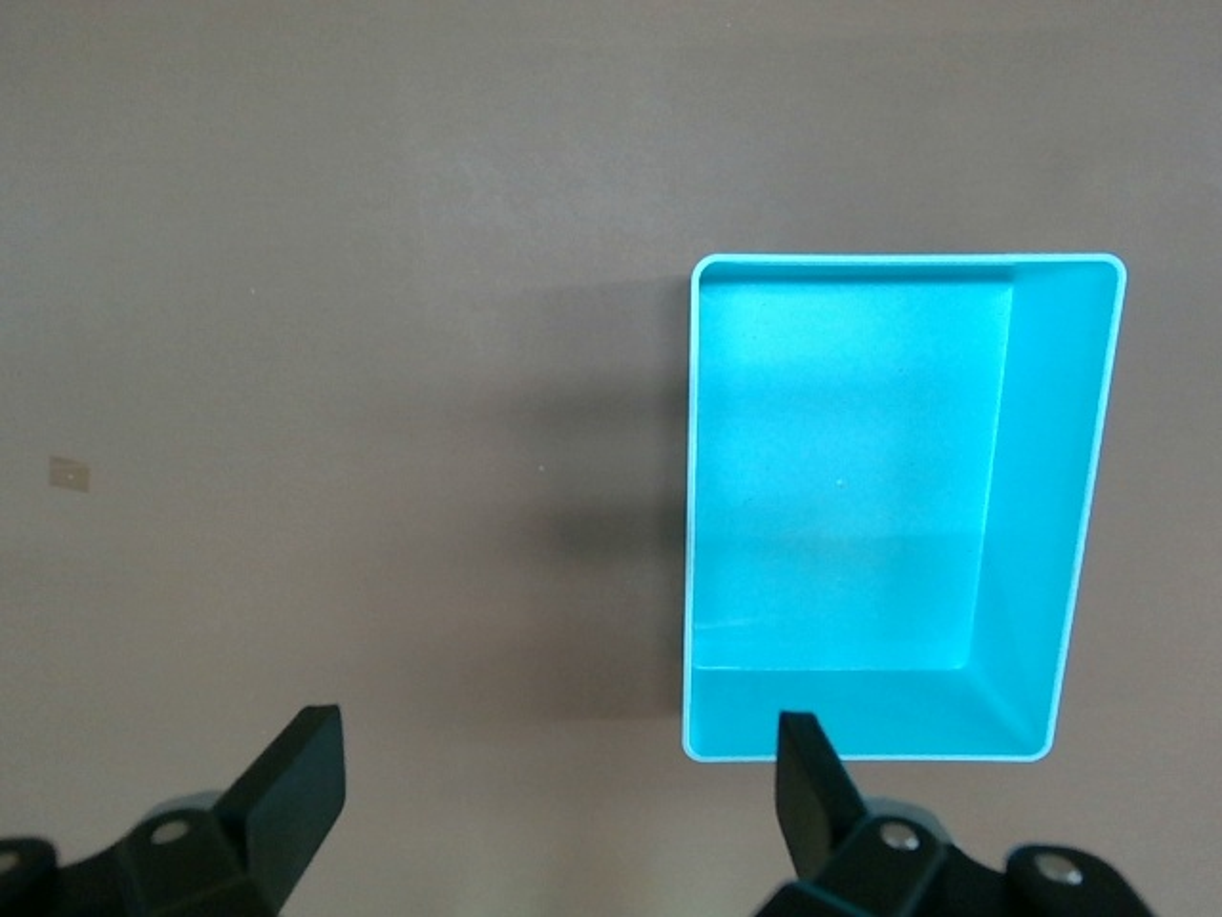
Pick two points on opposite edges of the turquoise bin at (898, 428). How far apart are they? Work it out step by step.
Actual size: about 25.0 cm
Opposite edges: (691, 504), (1088, 509)
Size in pixels = sqrt((1088 - 691)^2 + (509 - 504)^2) = 397 px
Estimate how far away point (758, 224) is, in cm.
49.7
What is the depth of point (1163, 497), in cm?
53.7
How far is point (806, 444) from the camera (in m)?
0.530
